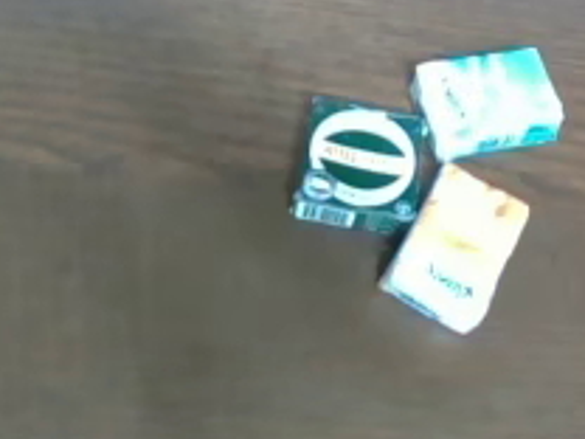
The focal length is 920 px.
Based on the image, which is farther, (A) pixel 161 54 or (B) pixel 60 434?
(A) pixel 161 54

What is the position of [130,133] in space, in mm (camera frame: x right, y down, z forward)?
(-87, -45, 501)

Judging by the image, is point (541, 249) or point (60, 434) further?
point (541, 249)

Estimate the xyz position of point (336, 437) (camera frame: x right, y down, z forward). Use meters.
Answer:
(0.022, 0.108, 0.443)

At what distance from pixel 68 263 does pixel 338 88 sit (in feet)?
0.593

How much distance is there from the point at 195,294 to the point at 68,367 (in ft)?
0.237

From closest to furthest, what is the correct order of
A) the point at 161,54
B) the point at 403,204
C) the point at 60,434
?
1. the point at 60,434
2. the point at 403,204
3. the point at 161,54

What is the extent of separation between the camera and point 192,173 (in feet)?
1.625

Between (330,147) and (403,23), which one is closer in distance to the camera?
(330,147)

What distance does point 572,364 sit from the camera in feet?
1.551

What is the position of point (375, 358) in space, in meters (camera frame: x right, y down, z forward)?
(0.042, 0.072, 0.462)

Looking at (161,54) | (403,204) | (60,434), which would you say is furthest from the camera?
(161,54)

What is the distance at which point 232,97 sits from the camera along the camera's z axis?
0.518 meters

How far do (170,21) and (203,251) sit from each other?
14.4 centimetres

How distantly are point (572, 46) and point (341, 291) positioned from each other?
219mm

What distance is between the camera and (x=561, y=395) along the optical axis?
0.465 meters

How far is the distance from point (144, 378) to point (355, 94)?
20.2cm

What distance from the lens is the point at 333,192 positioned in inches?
18.64

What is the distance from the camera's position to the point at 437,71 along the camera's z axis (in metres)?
0.506

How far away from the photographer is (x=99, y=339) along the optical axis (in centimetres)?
45.0

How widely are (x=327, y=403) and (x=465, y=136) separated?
0.530ft

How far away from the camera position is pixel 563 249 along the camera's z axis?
502 millimetres

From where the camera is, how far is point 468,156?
0.518 metres
